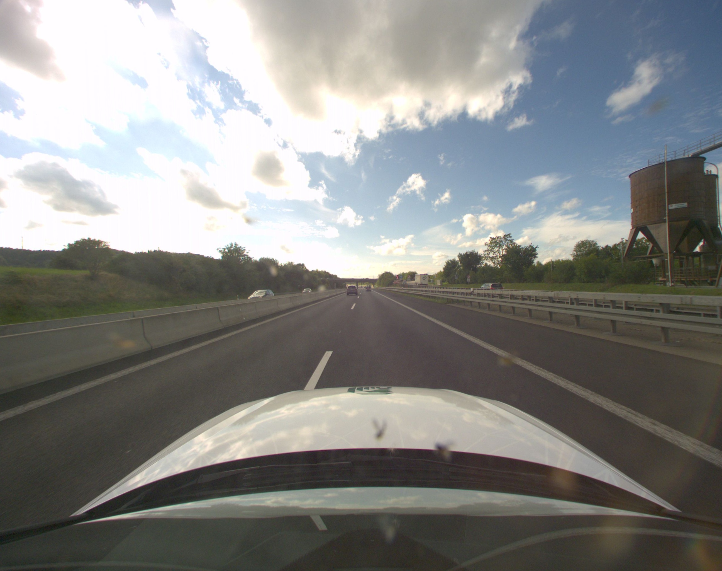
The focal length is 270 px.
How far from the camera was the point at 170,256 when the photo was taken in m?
41.9

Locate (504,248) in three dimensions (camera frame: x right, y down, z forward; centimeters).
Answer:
(2819, -725, 5522)

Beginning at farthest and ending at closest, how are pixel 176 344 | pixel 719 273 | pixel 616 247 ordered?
1. pixel 616 247
2. pixel 719 273
3. pixel 176 344

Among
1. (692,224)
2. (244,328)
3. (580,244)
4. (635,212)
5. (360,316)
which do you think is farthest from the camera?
(580,244)

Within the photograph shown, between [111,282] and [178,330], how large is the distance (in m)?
31.7

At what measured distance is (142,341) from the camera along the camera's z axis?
22.0 ft

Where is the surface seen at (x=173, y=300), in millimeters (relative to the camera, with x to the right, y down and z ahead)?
(-24931, 2072, 34950)

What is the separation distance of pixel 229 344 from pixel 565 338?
30.4ft

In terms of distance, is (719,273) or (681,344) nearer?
(681,344)

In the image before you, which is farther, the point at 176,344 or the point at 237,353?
the point at 176,344

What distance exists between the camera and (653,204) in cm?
3362

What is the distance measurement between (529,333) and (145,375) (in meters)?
9.60

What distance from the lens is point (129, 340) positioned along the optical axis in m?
6.40

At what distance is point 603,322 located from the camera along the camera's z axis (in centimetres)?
1048

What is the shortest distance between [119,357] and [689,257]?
60032 mm

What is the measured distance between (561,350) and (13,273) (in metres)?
35.3

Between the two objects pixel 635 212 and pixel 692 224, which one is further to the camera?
pixel 635 212

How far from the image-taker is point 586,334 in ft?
26.2

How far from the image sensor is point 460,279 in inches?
3009

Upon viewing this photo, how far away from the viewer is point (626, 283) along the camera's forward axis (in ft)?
91.9

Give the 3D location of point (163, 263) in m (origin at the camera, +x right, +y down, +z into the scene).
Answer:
(-27.77, -2.77, 37.08)

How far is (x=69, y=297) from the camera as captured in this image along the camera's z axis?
2325cm

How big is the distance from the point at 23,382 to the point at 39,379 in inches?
8.9
